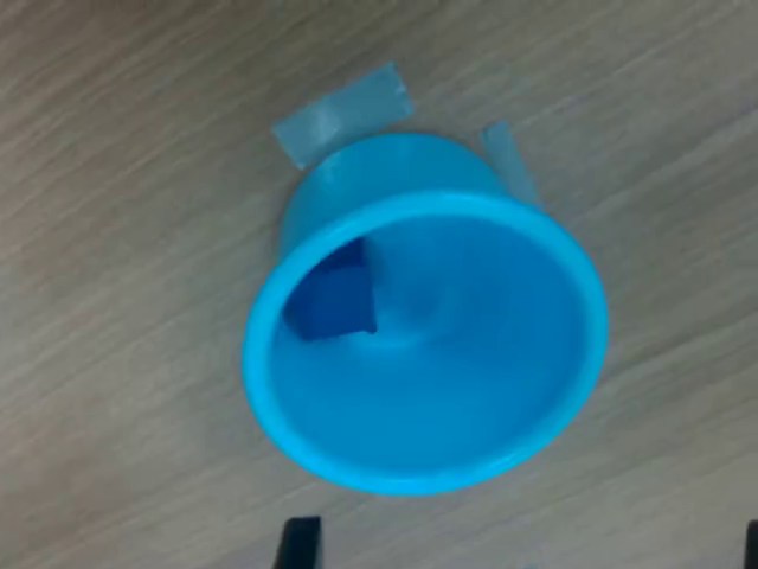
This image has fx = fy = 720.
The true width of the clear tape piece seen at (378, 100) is 16 millimetres.
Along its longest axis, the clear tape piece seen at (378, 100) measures 45 millimetres.
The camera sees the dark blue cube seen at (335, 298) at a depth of 234 millimetres.
